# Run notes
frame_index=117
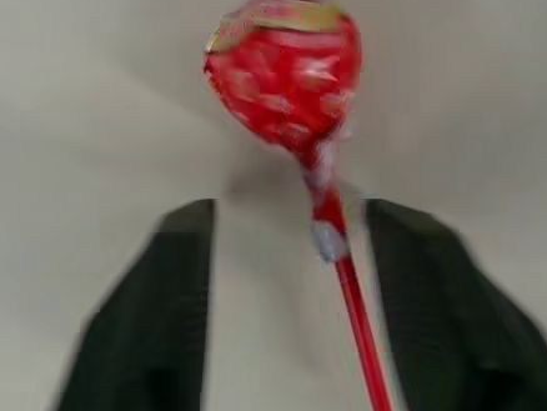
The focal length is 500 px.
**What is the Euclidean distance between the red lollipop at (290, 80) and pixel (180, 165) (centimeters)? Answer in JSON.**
{"result_cm": 4}

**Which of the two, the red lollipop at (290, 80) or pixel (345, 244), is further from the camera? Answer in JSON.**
{"result": "pixel (345, 244)"}

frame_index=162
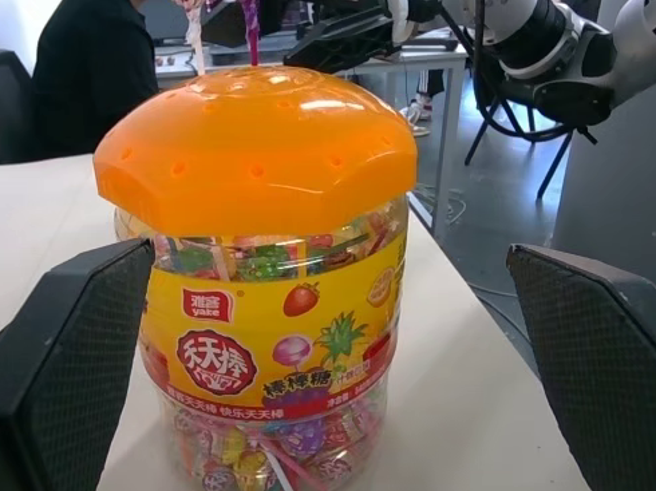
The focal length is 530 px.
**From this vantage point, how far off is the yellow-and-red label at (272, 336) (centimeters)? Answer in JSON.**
{"result_cm": 20}

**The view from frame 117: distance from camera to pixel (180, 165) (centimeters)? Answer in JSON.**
{"result_cm": 10}

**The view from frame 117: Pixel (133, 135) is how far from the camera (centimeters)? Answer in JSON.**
{"result_cm": 10}

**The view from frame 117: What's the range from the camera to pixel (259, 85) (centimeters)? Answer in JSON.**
{"result_cm": 8}

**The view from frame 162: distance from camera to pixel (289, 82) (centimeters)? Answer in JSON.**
{"result_cm": 22}

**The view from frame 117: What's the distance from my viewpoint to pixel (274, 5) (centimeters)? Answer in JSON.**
{"result_cm": 8}

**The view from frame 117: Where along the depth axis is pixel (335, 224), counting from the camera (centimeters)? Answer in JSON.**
{"result_cm": 10}

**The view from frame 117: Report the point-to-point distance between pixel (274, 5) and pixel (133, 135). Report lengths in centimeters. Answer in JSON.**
{"result_cm": 4}

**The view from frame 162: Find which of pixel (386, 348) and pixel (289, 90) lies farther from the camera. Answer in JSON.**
{"result": "pixel (386, 348)"}

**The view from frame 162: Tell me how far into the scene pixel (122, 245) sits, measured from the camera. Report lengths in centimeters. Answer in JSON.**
{"result_cm": 9}

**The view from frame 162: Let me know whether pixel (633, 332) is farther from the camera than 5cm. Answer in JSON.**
{"result": true}

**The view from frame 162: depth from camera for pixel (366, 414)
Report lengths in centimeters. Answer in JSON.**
{"result_cm": 26}

